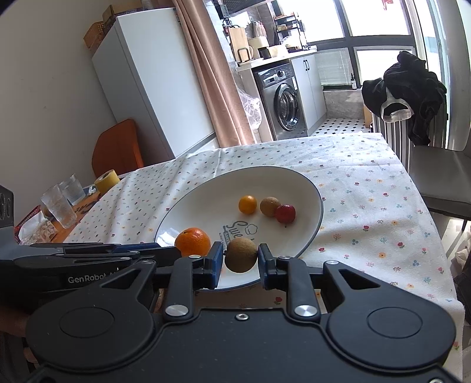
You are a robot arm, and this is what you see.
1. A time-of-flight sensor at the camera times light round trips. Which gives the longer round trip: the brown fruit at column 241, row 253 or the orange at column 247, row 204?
The orange.
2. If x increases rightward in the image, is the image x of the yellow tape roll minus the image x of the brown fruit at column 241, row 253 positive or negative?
Negative.
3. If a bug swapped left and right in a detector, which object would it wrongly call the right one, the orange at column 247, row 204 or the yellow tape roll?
The yellow tape roll.
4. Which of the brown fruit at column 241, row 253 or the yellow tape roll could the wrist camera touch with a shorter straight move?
The brown fruit.
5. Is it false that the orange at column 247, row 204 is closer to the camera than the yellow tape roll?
No.
